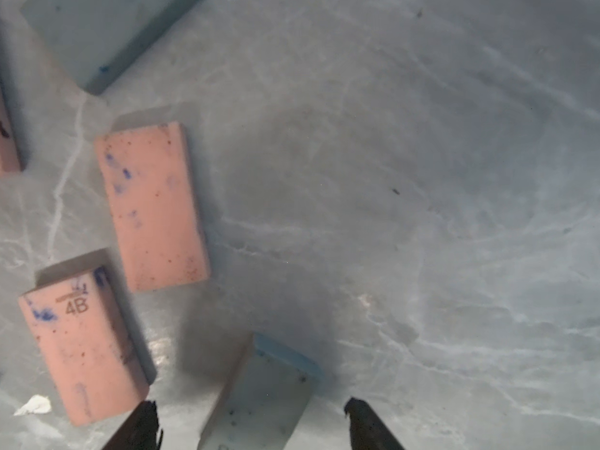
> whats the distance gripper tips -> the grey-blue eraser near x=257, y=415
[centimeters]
1.2 cm
